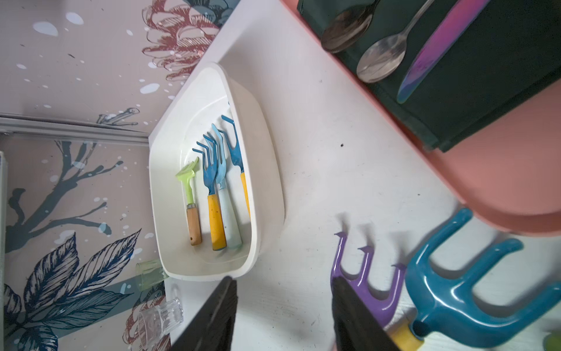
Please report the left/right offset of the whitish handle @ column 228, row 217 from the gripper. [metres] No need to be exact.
0.10 to the left
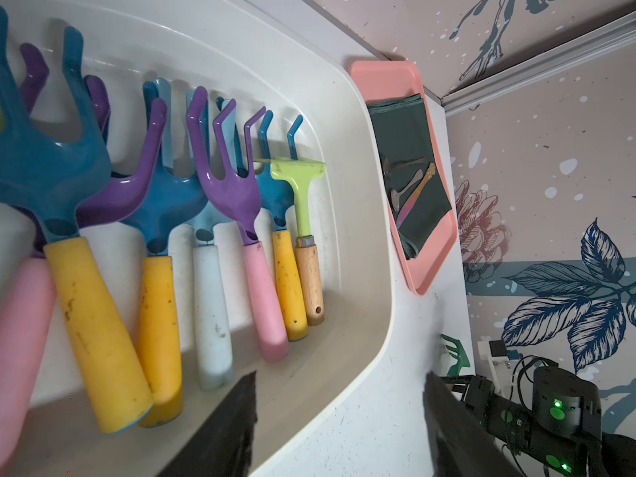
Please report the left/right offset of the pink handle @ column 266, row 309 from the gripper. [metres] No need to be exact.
0.06 to the left
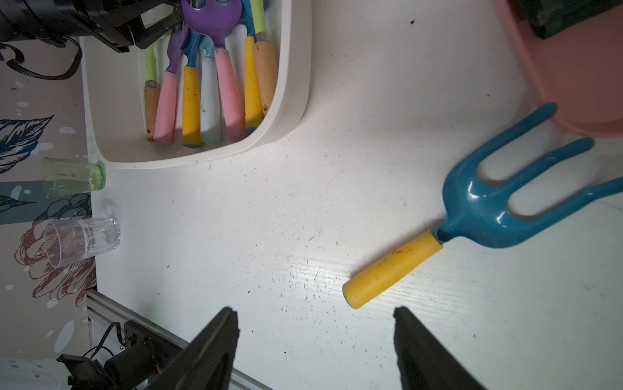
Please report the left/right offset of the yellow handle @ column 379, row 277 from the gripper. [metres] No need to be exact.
0.06 to the right
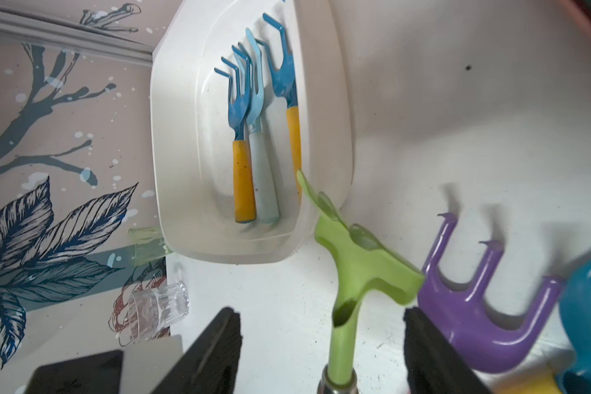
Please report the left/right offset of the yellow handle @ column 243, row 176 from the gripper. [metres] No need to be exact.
0.10 to the left
